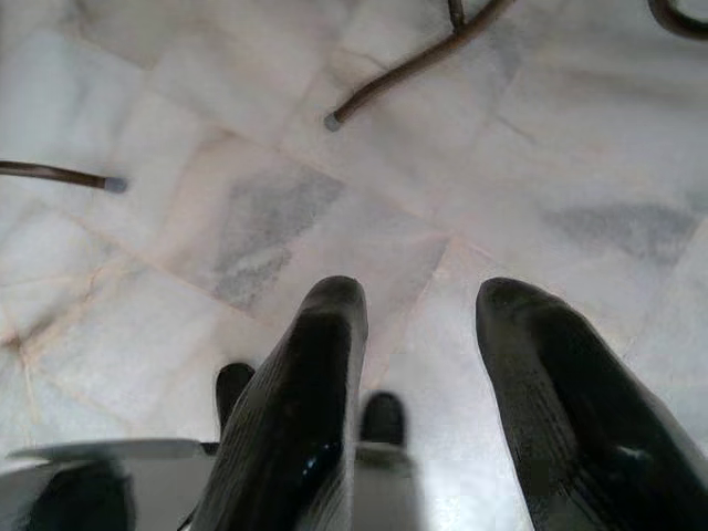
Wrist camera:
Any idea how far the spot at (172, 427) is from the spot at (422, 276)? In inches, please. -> 17.5in.
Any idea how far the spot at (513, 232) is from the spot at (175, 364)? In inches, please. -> 21.8in.
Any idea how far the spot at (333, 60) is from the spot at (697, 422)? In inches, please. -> 29.8in.
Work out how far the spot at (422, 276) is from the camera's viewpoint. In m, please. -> 0.663m.
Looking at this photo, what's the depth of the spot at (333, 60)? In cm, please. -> 75.3cm.
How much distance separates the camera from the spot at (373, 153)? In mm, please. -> 704mm.
